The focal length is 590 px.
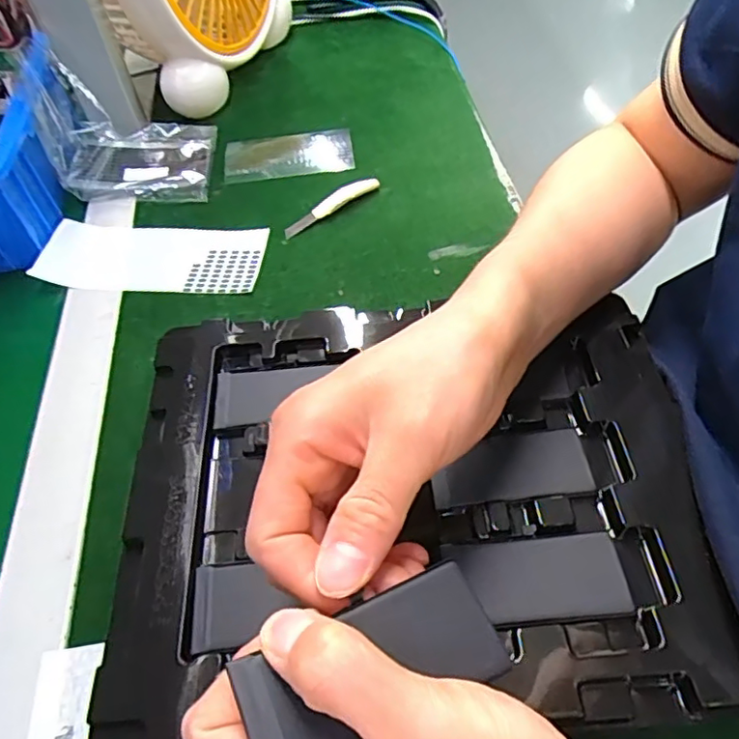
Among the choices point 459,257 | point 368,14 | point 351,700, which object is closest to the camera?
point 351,700

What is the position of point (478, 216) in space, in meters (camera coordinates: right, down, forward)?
(0.082, -0.114, 0.442)

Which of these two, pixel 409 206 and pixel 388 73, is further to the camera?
pixel 388 73

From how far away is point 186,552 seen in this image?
270mm

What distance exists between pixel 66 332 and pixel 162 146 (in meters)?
0.198

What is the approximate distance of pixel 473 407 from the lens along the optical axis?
0.670 ft

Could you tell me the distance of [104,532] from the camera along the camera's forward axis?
0.313 meters

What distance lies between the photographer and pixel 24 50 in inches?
16.73

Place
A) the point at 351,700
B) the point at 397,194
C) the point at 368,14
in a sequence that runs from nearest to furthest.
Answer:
1. the point at 351,700
2. the point at 397,194
3. the point at 368,14

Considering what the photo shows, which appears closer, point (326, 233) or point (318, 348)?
point (318, 348)

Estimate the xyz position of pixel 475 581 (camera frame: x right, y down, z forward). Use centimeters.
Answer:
(4.7, 9.3, 26.0)

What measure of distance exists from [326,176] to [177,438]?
273mm

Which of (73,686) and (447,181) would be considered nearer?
(73,686)

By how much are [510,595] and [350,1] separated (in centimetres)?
64.2

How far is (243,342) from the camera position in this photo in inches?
13.42

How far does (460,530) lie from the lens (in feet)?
0.890

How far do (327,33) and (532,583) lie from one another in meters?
0.596

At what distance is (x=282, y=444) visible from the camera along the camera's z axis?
0.651 feet

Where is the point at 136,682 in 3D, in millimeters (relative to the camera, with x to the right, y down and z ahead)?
(-94, 126, 237)

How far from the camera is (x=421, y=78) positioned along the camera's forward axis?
56.7 cm

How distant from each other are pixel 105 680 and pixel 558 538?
201 mm

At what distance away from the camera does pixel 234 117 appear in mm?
542

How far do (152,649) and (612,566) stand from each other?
20.0cm
